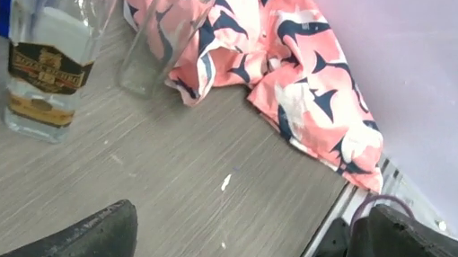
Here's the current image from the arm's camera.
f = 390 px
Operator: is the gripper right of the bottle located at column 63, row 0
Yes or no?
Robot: Yes.
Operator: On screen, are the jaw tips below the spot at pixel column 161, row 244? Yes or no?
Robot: No.
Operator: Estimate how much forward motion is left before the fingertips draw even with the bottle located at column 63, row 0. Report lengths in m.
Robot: Roughly 0.195 m.
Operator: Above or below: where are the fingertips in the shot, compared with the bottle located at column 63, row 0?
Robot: Below.
